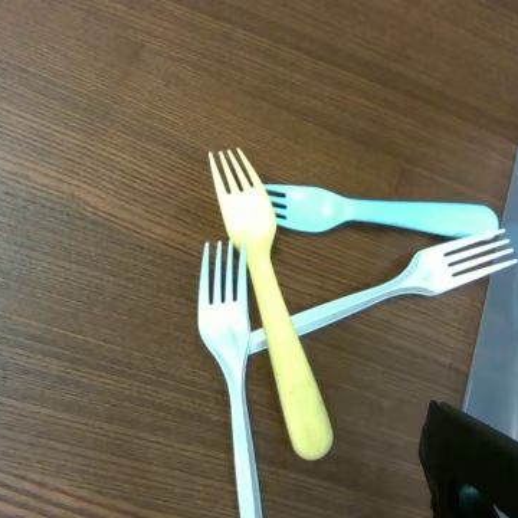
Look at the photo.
Which side of the yellow utensil handle at (307, 419) would I tap, left or right as seen in the image, to move it farther from the white fork at (438, 272)? Format: JSON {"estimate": "right"}
Seen from the wrist camera, if the arm fetches the yellow utensil handle at (307, 419) and brings it back to the gripper's starting point, is the trip out a move to the left? Format: JSON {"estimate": "no"}
Would the NumPy slice img[:, :img.shape[1] // 2] include the white fork at (438, 272)? Format: JSON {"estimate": "no"}
If a vertical line through the gripper splits the frame and I delete the piece lacking the pale blue handle at (453, 220), is it the left or right piece that gets deleted? Format: JSON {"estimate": "left"}
